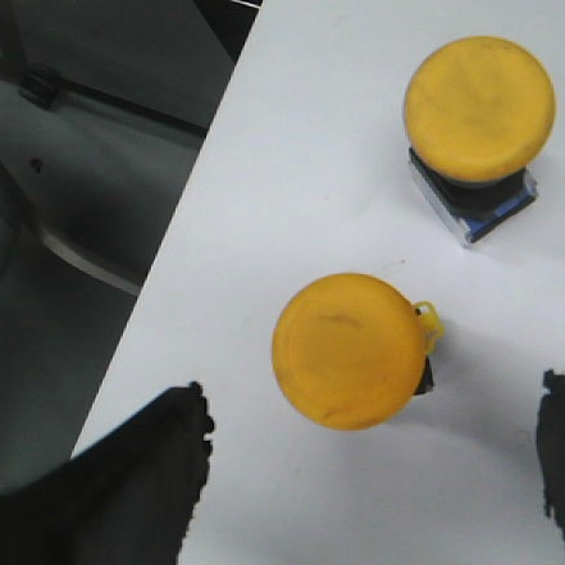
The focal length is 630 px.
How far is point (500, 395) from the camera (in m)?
0.219
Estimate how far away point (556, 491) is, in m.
0.113
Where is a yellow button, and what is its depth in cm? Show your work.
Location: (479, 99)
Endpoints: (405, 109), (554, 109)
Apparent size = 554 - 405 = 149 px
Physical size ≈ 3.7 cm
Distance from the camera = focal length × physical size / apparent size = 630 × 3.7 / 149 = 15.6 cm
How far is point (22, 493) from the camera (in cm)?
7.7
